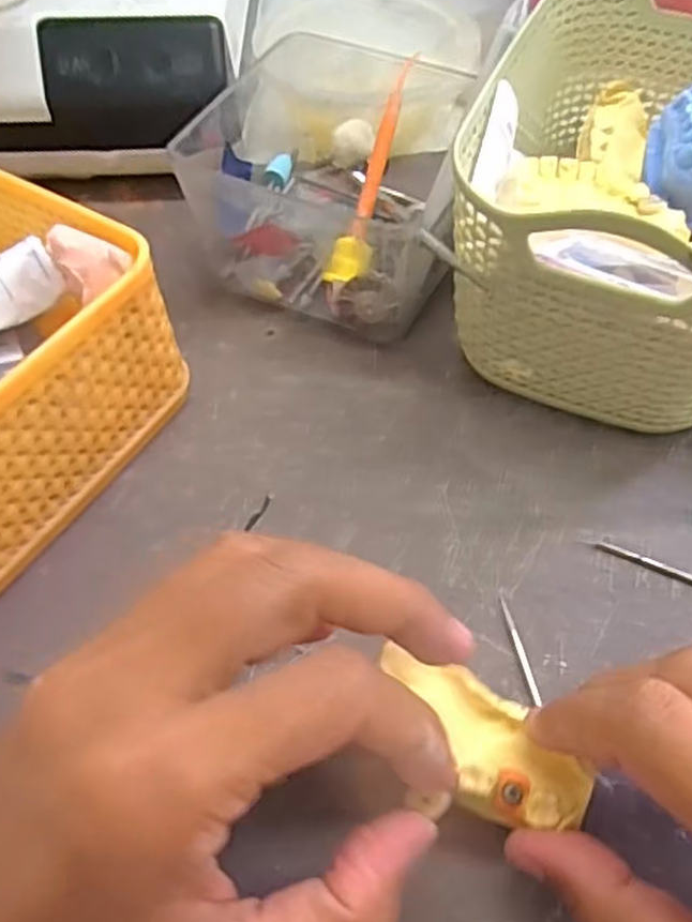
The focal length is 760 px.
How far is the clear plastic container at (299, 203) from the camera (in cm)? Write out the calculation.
Endpoints: (169, 145), (442, 211)
Physical span ≈ 11.3 cm
Span in pixels = √((442 - 169)² + (211 - 145)²) = 281 px
Depth = focal length × physical span / span in pixels = 760 × 11.3 / 281 = 30.6 cm
